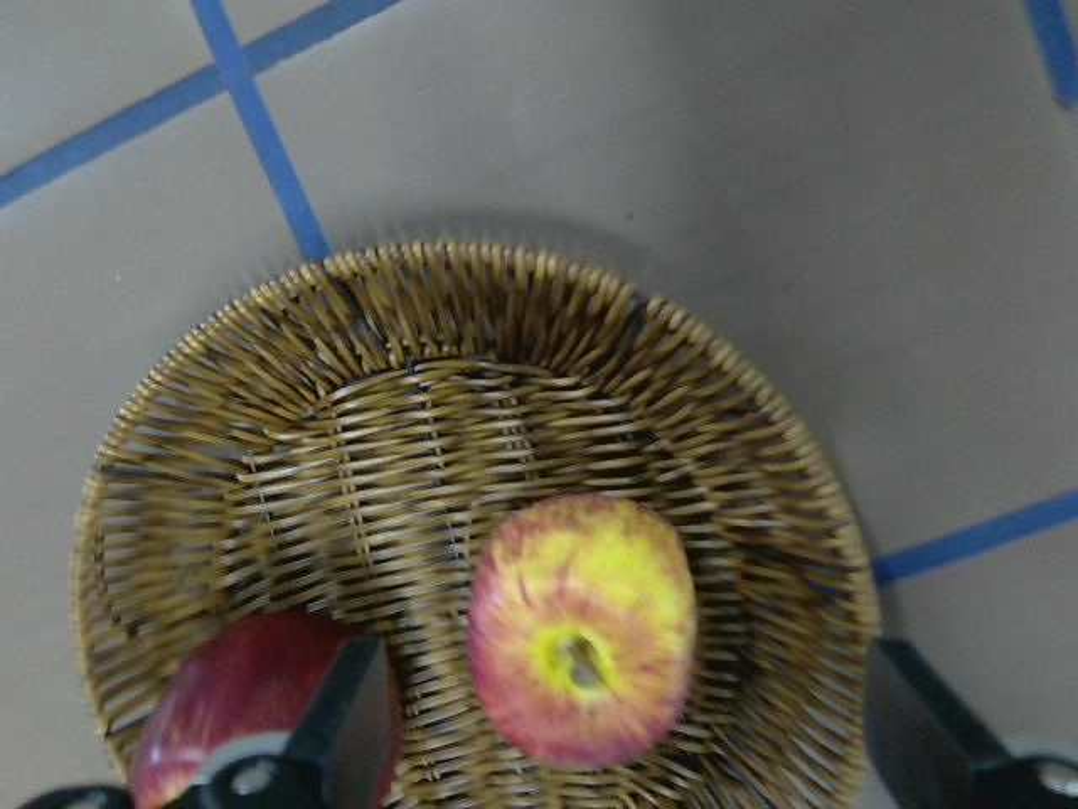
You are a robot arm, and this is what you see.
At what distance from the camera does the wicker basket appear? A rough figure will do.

0.27 metres

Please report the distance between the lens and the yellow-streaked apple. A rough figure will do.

0.21 metres

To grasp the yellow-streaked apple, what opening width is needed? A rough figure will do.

0.06 metres

